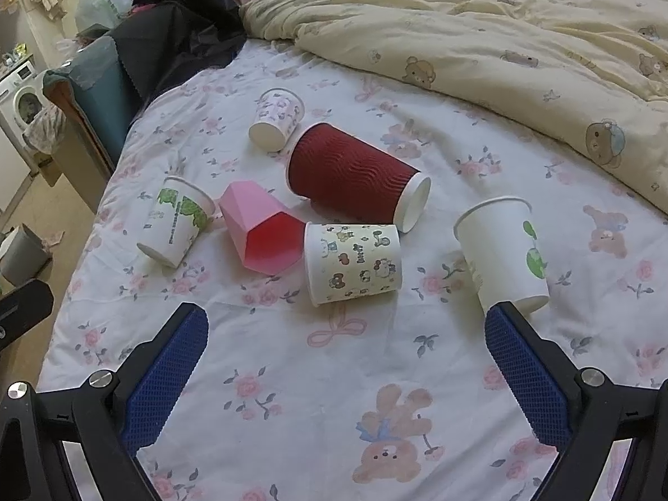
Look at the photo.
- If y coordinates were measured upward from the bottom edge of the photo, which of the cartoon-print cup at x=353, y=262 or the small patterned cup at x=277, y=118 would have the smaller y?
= the cartoon-print cup
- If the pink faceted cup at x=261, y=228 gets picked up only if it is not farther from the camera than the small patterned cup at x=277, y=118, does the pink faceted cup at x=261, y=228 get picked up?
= yes
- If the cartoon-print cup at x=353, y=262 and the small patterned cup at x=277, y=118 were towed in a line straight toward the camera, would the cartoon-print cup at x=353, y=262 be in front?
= yes
